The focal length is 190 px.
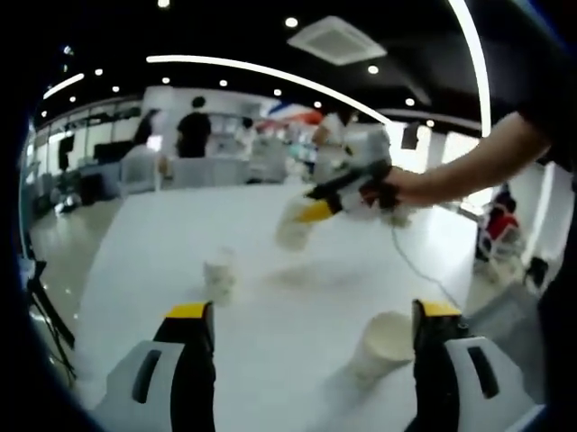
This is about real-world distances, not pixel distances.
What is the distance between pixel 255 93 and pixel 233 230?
5.122m

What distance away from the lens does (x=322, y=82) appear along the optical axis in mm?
3749

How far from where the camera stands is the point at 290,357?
0.222 m

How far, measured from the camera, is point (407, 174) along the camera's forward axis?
0.290 m

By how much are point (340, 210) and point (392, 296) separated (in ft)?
0.798

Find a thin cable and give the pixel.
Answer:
[416, 270]

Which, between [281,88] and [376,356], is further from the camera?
[281,88]

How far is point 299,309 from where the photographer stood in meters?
0.319

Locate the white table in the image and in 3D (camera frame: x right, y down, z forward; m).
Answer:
[297,297], at (-0.020, 0.144, 0.347)

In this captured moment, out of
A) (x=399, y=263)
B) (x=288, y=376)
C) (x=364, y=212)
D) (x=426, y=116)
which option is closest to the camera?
(x=288, y=376)

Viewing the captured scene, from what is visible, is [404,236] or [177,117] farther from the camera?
[177,117]

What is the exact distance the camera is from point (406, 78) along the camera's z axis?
256.8 centimetres

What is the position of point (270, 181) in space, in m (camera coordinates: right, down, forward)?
(-0.505, -0.546, 2.518)

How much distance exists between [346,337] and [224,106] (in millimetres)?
5298

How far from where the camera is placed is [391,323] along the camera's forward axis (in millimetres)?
183

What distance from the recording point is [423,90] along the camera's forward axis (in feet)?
8.955

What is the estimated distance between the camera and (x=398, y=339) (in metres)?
0.159

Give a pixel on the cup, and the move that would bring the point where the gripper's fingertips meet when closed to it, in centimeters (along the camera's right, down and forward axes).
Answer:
[294,227], offset (-2.1, -4.2, 19.3)

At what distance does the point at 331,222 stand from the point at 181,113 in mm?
4777

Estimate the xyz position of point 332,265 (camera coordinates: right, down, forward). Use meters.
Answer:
(0.060, 0.108, 0.472)
